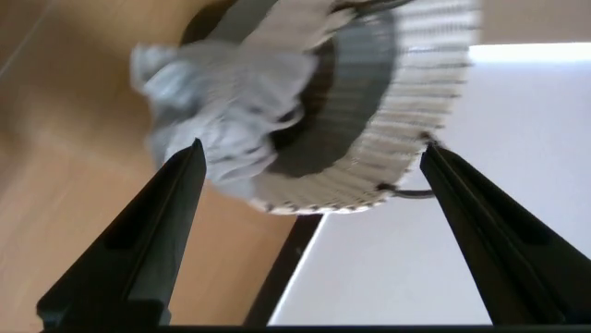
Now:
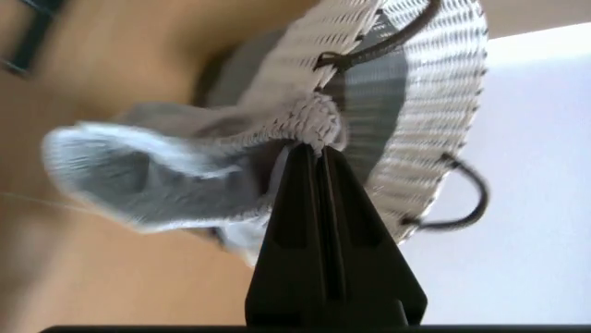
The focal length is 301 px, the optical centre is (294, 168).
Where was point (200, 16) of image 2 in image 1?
out of view
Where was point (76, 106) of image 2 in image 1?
[60, 33]
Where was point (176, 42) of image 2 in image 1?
out of view
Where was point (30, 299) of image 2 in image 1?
out of view
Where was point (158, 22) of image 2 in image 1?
out of view
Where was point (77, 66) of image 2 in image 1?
out of view
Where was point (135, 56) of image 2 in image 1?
out of view
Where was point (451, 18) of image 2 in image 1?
[448, 6]
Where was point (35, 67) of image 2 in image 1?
out of view
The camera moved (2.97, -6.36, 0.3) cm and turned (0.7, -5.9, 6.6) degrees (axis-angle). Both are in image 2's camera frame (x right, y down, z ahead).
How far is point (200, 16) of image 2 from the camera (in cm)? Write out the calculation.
Same point in image 1: out of view, so can't triangulate
Depth ~ 57.7 cm
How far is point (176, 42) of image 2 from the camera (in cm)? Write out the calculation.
Same point in image 1: out of view, so can't triangulate
Depth ~ 56.7 cm
